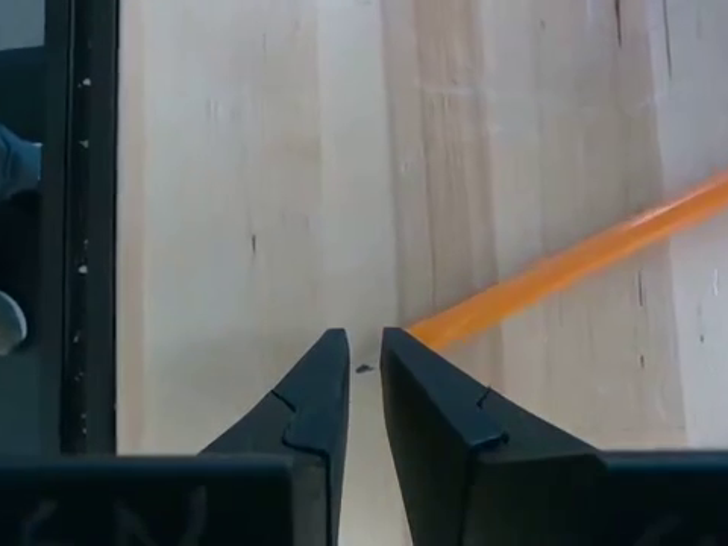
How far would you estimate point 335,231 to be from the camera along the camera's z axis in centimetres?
12.6

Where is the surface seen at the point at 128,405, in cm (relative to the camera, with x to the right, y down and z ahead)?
(-6.0, 3.3, 12.0)

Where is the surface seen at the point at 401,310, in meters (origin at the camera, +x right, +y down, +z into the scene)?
(0.009, 0.009, 0.125)

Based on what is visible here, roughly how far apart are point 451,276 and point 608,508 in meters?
0.09

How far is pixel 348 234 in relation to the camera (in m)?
0.13

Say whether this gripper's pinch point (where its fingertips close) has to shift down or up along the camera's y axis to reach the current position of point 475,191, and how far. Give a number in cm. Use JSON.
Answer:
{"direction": "up", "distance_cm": 3.9}

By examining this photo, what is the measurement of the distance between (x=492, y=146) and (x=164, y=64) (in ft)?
0.29

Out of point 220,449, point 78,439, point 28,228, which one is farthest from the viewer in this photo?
point 28,228

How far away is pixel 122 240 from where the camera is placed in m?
0.12

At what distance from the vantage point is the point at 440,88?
13.2cm

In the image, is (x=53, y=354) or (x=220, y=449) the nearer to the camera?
(x=220, y=449)

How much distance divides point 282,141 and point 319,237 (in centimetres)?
2.7

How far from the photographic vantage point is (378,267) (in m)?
0.13

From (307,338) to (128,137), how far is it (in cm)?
7.1

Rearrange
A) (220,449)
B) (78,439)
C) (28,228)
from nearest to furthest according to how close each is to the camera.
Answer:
(220,449), (78,439), (28,228)

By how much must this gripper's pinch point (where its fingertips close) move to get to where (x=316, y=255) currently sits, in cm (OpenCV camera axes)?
(-1.5, -2.3, 1.6)

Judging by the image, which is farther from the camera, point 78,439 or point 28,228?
point 28,228

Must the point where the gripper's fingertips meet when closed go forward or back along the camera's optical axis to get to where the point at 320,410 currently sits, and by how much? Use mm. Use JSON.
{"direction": "back", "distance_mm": 41}

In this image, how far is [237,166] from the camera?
0.13 meters

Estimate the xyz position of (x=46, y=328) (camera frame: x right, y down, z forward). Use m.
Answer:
(-0.082, 0.014, 0.121)

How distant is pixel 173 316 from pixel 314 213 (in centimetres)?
4.5

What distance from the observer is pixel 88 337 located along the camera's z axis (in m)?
0.12

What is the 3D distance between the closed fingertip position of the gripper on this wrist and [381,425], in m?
0.02

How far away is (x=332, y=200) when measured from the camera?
0.416ft

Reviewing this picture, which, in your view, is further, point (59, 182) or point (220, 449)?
point (59, 182)

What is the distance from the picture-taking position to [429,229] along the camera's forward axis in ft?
0.42
